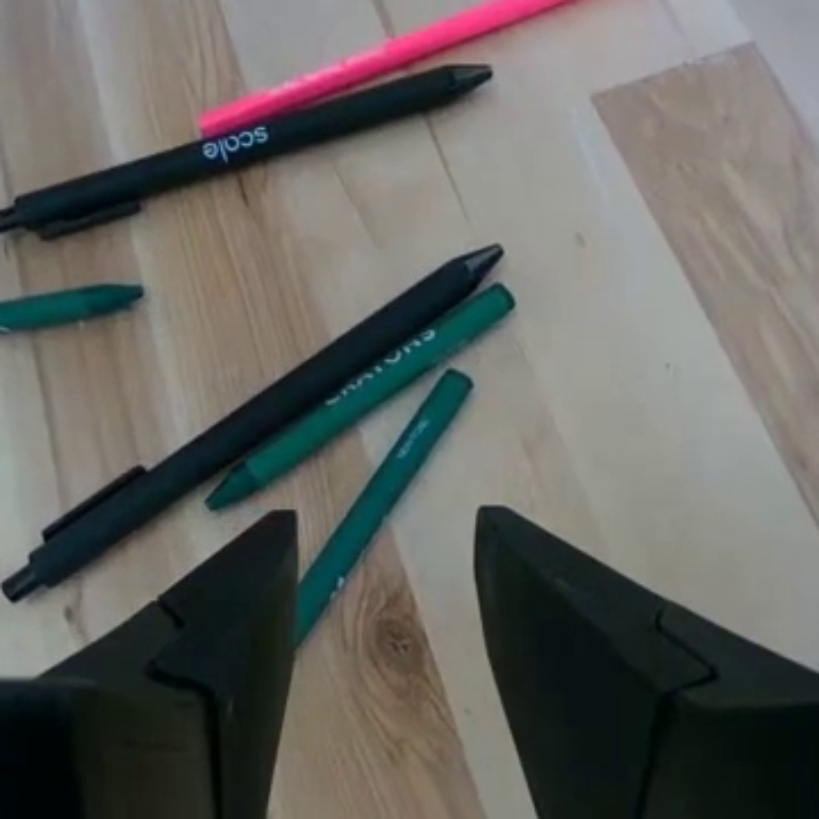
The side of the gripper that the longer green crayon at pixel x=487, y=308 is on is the right.
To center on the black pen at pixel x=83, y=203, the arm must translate left.
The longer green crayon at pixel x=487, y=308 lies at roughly 17.8cm from the camera.
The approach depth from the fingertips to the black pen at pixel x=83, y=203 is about 11.6cm.
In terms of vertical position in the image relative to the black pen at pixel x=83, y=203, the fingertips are further down.
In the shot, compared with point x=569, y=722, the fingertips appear higher.
